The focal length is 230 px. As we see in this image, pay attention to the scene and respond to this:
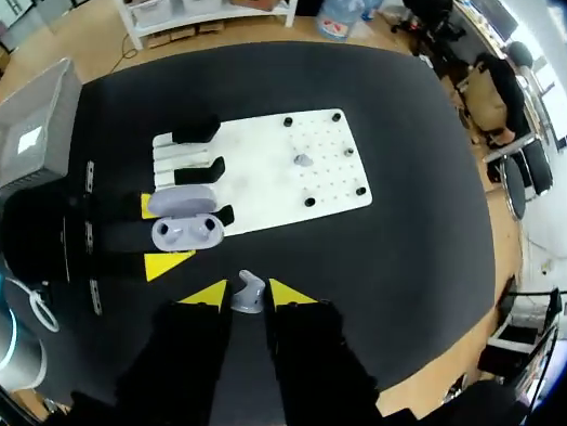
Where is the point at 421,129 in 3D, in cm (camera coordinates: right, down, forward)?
(27.9, -15.7, 37.3)

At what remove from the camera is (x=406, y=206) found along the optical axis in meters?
0.336

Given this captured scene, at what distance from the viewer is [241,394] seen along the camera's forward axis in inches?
9.92

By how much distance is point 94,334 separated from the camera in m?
0.220

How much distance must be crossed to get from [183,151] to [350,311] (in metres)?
0.324

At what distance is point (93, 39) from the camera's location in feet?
3.389

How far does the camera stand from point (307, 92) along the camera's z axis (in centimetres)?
34.0

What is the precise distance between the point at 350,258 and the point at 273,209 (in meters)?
0.127

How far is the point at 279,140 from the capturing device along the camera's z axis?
31.0cm

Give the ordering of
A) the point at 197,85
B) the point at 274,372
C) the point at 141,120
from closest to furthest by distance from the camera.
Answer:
the point at 274,372 → the point at 141,120 → the point at 197,85

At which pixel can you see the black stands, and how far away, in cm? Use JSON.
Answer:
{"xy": [195, 131], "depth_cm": 26.6}

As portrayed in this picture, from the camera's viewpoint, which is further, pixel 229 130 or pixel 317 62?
pixel 317 62

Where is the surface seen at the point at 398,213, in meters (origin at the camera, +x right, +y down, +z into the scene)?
(0.183, 0.002, 0.331)

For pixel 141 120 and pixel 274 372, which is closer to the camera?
pixel 274 372

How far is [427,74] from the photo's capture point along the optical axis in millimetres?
422

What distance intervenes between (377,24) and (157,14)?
1.891 meters

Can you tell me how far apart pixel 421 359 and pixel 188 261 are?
1.448 feet

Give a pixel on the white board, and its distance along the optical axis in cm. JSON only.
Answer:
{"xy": [280, 179], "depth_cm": 30.1}

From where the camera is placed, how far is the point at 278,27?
1.290m

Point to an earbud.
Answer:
(246,289)
